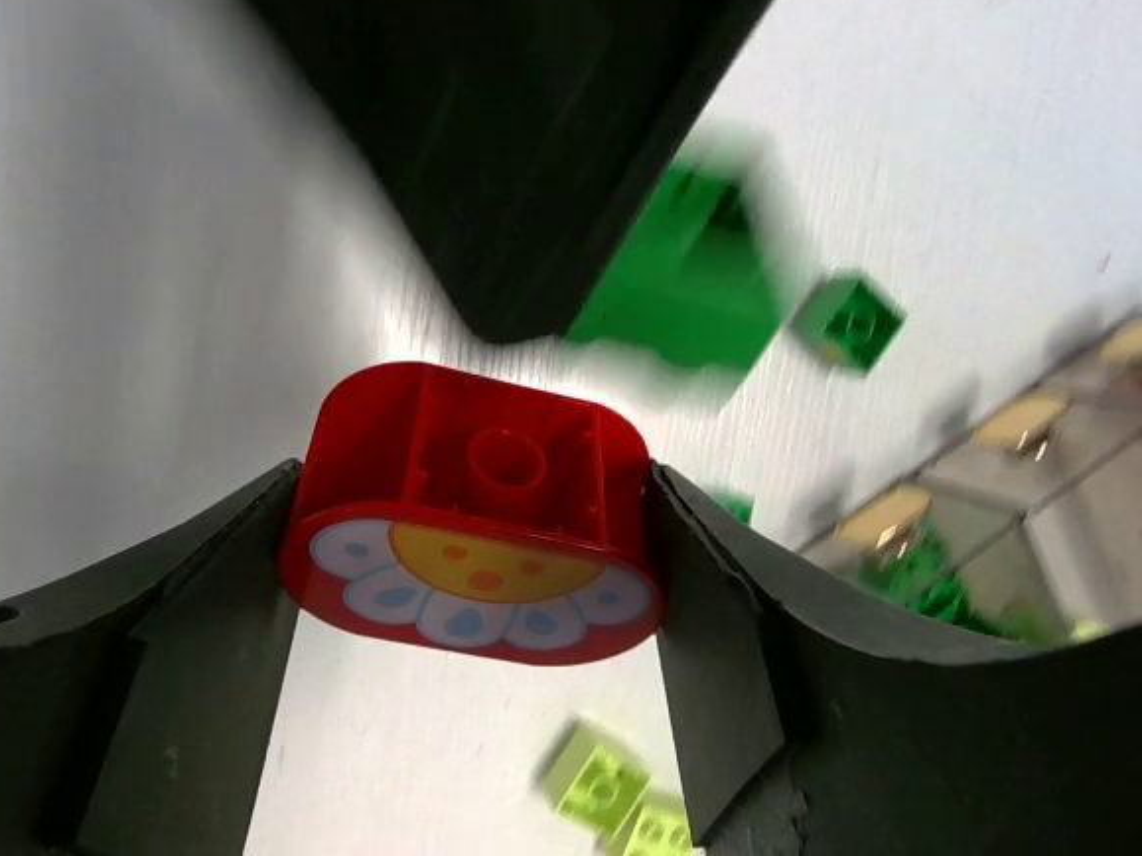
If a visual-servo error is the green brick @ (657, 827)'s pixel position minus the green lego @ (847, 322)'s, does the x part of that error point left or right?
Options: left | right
left

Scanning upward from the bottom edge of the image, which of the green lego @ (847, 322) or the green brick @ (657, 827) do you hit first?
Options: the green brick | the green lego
the green brick

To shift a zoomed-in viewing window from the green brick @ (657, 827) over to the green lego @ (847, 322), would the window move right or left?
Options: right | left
right

